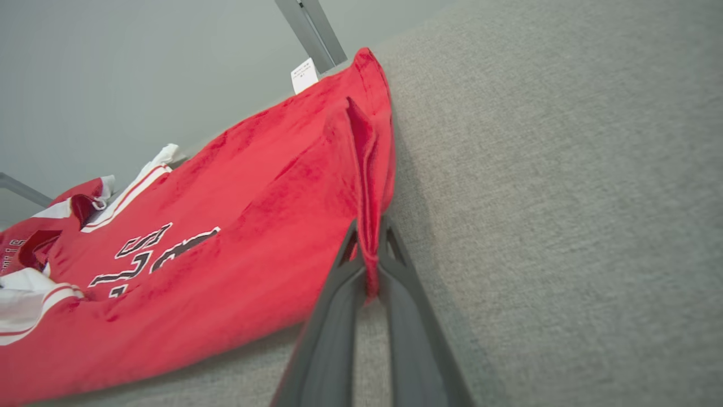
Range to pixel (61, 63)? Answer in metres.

0.507 m.

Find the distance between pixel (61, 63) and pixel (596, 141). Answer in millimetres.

832 mm.

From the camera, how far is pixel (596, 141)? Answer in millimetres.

129 mm.

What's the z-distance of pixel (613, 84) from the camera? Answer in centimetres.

14.2 cm.

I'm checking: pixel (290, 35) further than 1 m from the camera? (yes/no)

No.

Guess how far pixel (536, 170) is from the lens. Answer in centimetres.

13.4 cm.

